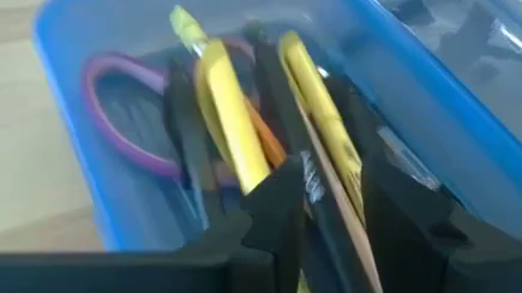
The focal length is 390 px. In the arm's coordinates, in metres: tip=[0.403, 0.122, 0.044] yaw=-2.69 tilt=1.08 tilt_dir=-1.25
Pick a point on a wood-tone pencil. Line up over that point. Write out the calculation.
Wood-tone pencil: at (353, 225)
Going straight down, the gripper lands at: (311, 221)
Offset right in the picture ≈ 0.014 m
Offset up in the picture ≈ 0.001 m
Picture right, in the arm's axes = (cos(yaw), sin(yaw)) = (cos(-2.69), sin(-2.69)) = (-0.900, -0.436)
Picture up, in the arm's axes = (-sin(yaw), cos(yaw)) = (0.436, -0.900)
Move = offset right × picture right + offset up × picture up = 0.014 × (-0.900, -0.436) + 0.001 × (0.436, -0.900) = (-0.012, -0.007) m
New position = tip + move = (0.403, 0.122) + (-0.012, -0.007) = (0.391, 0.115) m
Distance to move = √((-0.012)² + (-0.007)²) = 0.014 m
Lined up to begin with (within 0.02 m)? 0.014 < 0.02, so yes
